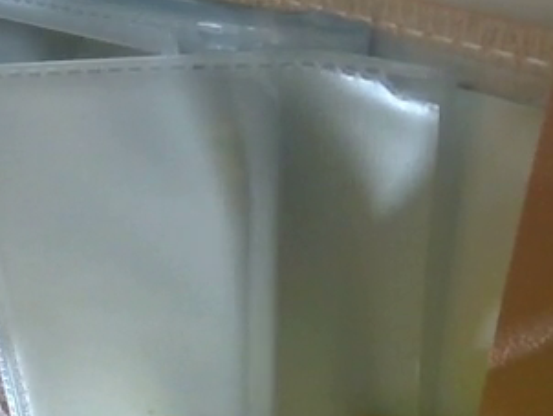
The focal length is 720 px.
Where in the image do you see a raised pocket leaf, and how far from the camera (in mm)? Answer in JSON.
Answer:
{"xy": [264, 308], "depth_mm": 85}

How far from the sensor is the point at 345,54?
7.1 centimetres

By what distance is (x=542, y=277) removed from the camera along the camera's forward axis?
0.07m

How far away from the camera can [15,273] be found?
107 mm

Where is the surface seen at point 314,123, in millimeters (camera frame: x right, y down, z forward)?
(4, -9, 74)

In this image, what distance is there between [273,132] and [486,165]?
22mm

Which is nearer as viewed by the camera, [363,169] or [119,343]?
[363,169]

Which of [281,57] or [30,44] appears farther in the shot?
[30,44]

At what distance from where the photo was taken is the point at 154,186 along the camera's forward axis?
0.09 meters

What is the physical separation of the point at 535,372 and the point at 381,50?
0.04m

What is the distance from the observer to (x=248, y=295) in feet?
0.28

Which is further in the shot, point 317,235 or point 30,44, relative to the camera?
point 30,44

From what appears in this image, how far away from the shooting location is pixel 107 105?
8.3cm

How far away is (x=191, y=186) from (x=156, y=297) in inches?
0.74

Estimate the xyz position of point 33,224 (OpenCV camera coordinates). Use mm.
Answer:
(-33, 2, 99)

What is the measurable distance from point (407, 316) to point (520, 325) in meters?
0.01

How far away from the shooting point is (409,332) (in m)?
0.08

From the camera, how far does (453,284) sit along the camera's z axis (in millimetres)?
76
